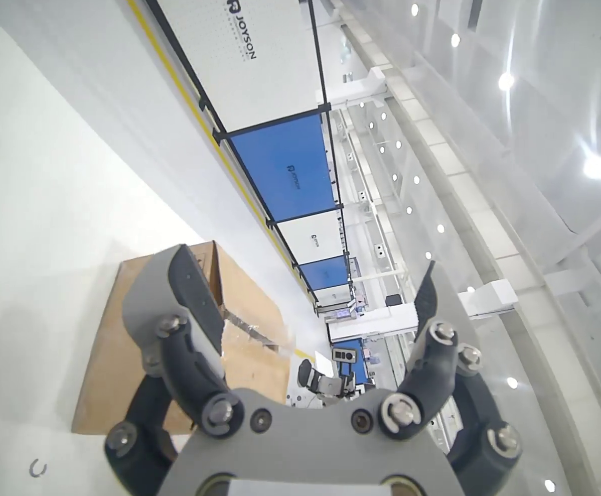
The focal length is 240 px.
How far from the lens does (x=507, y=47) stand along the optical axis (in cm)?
369.7

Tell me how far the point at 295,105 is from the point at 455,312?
98.37 inches

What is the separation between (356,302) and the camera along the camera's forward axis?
6255mm

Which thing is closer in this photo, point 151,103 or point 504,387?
point 151,103

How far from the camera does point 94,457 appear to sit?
0.906ft

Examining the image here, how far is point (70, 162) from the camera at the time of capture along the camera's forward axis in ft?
1.114

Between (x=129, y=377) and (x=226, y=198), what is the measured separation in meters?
2.272

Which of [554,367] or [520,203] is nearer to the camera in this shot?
[554,367]

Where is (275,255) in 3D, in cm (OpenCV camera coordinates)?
(-36.7, 11.6, 364.7)

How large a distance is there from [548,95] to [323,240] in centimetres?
427.7

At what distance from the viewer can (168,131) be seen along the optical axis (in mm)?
1693

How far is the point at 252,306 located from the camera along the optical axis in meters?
0.443

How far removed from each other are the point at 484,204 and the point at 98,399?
244.52 inches

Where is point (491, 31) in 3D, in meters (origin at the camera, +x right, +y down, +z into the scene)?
(3.510, -4.017, 3.888)

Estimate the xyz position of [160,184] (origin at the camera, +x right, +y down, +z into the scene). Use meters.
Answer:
(-0.870, -0.393, 1.513)

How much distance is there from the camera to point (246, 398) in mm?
63

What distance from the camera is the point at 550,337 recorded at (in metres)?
3.538

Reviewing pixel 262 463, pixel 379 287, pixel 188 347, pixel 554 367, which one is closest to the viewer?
pixel 262 463

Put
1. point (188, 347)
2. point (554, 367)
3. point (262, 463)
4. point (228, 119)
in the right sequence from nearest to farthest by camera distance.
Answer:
point (262, 463) < point (188, 347) < point (228, 119) < point (554, 367)

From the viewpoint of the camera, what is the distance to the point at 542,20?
299.8 centimetres

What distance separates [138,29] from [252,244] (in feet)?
6.486

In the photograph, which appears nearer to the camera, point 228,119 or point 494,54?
point 228,119

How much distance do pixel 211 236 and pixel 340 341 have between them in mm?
5504
